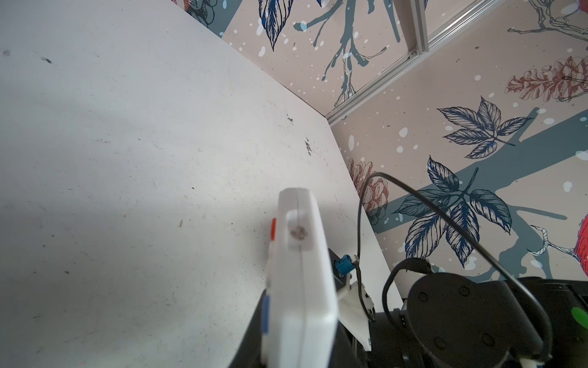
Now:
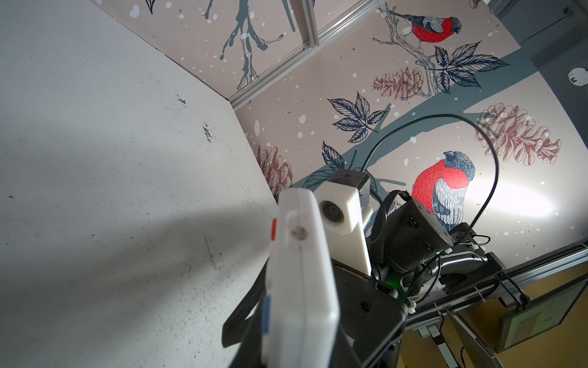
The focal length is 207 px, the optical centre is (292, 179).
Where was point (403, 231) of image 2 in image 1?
moved
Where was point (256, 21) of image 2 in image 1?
[360, 39]
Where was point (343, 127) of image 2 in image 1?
[458, 139]
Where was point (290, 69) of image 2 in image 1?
[391, 80]
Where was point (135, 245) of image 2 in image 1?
[255, 238]
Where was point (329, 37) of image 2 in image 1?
[442, 40]
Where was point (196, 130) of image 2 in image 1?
[300, 144]
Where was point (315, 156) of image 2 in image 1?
[418, 173]
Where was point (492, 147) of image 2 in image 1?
out of view
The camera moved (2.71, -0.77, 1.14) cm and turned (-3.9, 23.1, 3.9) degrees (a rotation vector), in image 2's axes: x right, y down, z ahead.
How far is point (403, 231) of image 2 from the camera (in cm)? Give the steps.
In image 1: it moved, so can't triangulate
Depth by eye ≈ 21.6 cm
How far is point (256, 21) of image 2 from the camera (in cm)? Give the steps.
In image 1: (360, 39)
Lens distortion: small, but non-square pixels can throw off triangulation
Depth by eye ≈ 65.2 cm
